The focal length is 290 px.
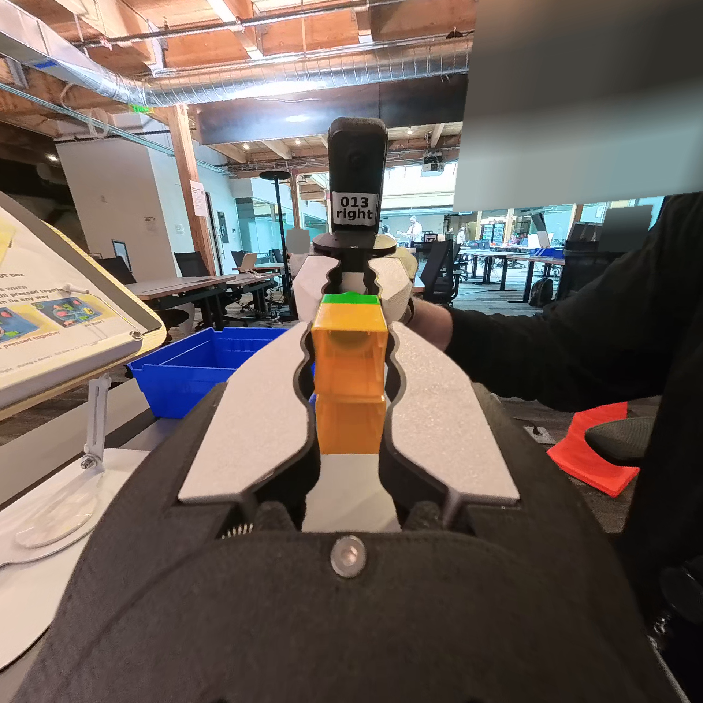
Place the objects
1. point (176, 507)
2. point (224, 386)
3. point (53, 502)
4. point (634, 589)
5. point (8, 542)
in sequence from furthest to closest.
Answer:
point (53, 502) > point (8, 542) > point (634, 589) > point (224, 386) > point (176, 507)

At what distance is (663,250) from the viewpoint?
27.9 centimetres

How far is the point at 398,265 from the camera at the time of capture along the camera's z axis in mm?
217

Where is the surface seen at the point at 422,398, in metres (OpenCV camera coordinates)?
(0.021, 0.014, 0.086)

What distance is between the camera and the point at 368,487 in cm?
33.8

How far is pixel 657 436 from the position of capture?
0.26 meters

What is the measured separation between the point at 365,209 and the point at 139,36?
4.27 meters

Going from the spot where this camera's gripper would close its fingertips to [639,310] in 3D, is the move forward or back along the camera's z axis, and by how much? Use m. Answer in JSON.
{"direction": "forward", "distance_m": 0.156}

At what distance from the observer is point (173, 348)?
54.5 centimetres

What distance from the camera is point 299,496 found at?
0.07 m

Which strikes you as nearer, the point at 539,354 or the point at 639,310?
the point at 639,310

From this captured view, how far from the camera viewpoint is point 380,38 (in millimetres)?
3100

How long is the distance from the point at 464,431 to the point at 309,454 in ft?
0.13

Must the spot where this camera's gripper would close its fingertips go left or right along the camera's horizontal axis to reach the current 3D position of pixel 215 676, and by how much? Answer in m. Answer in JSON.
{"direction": "left", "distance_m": 0.017}

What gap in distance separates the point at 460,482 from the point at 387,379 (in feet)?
0.15

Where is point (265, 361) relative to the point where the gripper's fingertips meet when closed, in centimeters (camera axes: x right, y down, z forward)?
(-2.9, 1.4, -4.2)

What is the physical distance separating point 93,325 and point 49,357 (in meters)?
0.07

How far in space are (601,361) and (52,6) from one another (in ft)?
16.55

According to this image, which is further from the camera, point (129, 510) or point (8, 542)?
point (8, 542)

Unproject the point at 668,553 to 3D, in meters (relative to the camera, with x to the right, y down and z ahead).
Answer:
(0.244, 0.156, 0.228)

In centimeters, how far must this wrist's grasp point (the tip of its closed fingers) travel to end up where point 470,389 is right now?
6.8

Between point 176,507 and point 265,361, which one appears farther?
point 265,361

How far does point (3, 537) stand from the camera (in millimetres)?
287

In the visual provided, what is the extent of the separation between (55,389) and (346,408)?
287 mm

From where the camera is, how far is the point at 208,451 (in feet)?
0.23

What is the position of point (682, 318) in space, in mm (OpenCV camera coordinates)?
(310, -31, 276)

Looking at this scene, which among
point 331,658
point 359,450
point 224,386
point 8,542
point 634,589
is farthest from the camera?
point 8,542
